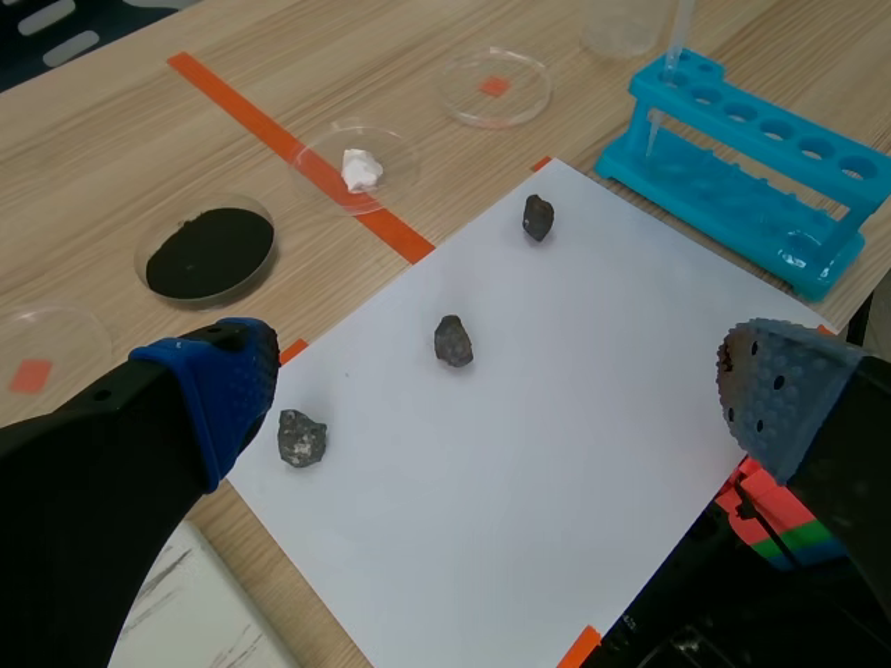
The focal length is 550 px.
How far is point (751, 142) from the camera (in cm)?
29.2
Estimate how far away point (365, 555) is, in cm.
25.5
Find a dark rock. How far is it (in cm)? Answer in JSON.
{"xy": [301, 437], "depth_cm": 26.9}
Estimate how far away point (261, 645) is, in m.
0.224
